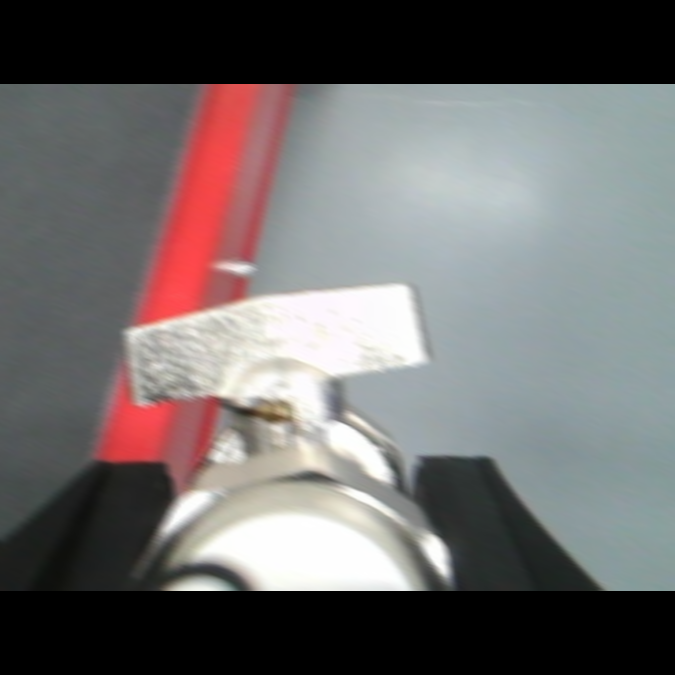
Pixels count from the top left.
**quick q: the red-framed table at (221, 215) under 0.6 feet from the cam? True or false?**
false

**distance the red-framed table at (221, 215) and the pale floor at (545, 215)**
Just about 3.3 feet.

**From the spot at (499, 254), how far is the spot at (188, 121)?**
Roughly 3.0 feet.

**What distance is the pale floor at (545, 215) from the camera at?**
4.2 feet or so.

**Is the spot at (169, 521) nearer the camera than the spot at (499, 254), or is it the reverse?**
It's the spot at (169, 521).

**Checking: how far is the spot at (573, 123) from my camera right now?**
Approximately 4.3 feet.

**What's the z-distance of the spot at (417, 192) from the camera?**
It's roughly 4.1 feet from the lens.

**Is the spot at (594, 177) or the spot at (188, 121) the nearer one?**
The closer one is the spot at (188, 121).

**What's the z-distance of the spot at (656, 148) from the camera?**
About 4.1 feet from the camera.

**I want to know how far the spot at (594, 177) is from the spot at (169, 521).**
Estimated: 4.3 feet.

